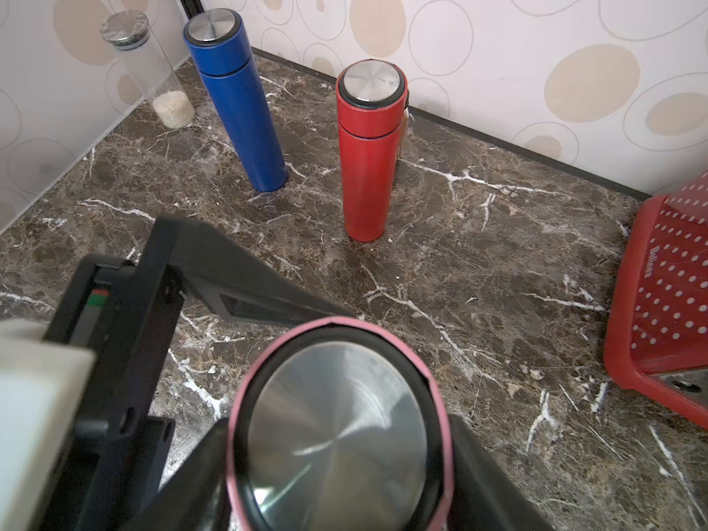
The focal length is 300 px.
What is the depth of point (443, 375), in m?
0.373
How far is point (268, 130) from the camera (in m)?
0.409
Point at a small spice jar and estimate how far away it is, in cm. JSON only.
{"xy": [125, 30], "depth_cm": 42.8}
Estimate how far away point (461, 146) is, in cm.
51.3
